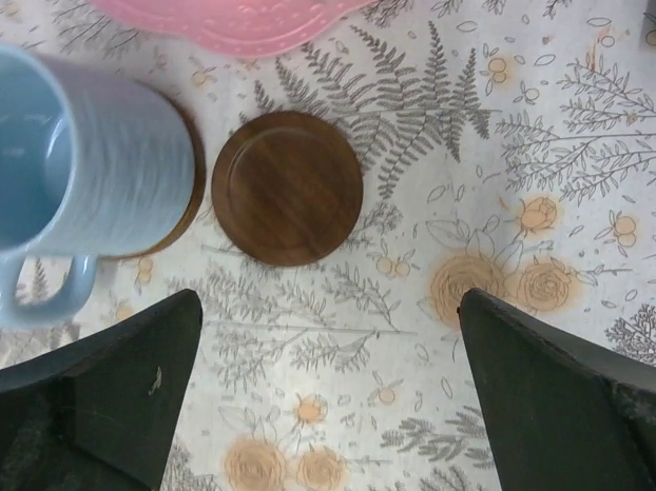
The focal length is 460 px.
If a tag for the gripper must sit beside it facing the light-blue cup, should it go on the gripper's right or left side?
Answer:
left
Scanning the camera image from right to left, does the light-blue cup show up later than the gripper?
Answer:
yes
